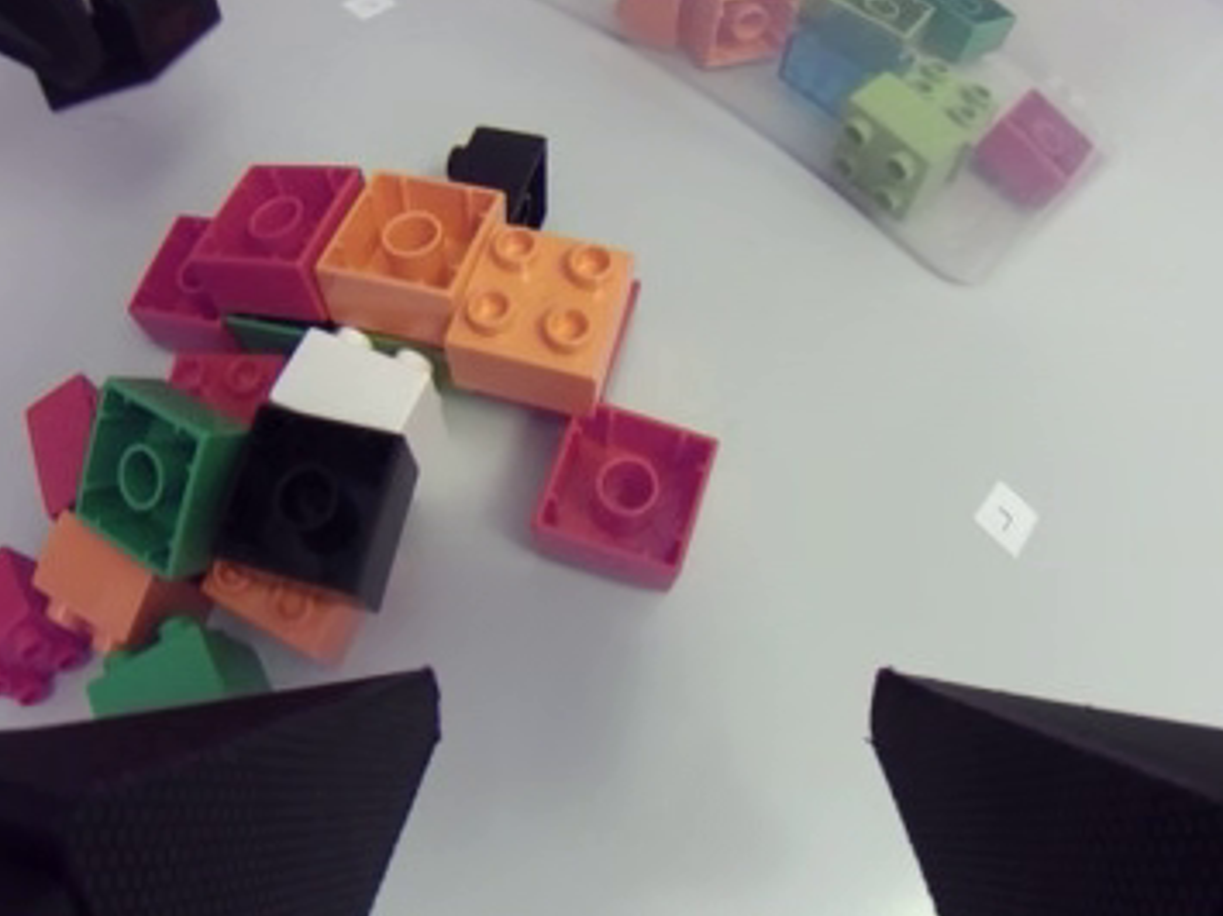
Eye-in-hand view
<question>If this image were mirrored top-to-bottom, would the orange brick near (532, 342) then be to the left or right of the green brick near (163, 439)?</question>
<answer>Right</answer>
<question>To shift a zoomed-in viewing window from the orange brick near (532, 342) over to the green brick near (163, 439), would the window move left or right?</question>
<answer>Left</answer>
